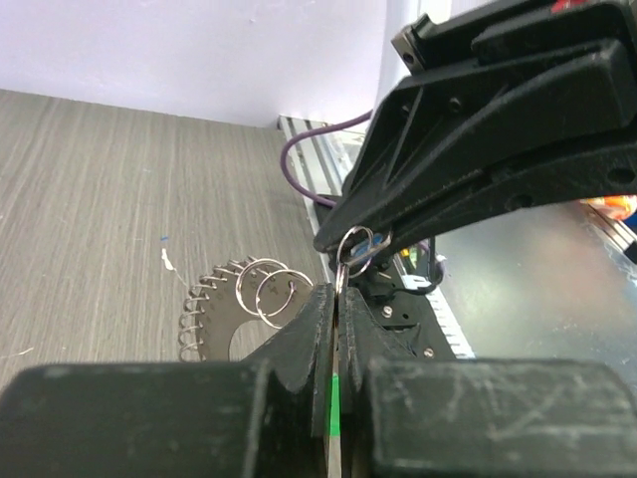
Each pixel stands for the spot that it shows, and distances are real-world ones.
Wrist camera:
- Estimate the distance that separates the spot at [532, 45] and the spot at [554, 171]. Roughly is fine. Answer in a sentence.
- I'd say 4 centimetres.
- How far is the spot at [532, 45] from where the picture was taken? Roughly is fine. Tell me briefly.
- Depth: 13 centimetres.
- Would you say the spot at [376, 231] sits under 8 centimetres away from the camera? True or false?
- false
